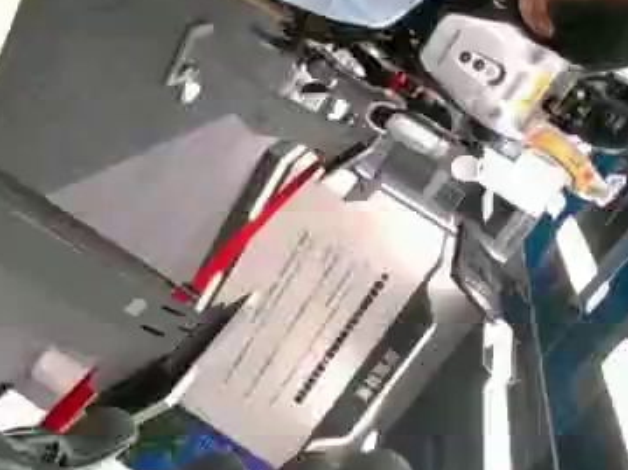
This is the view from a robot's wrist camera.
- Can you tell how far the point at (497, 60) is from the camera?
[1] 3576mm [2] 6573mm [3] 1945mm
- [3]
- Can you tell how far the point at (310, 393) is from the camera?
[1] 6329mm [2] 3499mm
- [1]
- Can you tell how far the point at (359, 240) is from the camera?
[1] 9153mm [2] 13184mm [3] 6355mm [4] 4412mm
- [3]
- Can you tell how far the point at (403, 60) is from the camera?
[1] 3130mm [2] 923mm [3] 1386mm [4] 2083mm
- [4]
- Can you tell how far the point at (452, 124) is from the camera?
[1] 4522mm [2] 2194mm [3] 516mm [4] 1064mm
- [2]
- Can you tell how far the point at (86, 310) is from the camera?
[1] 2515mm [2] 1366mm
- [2]
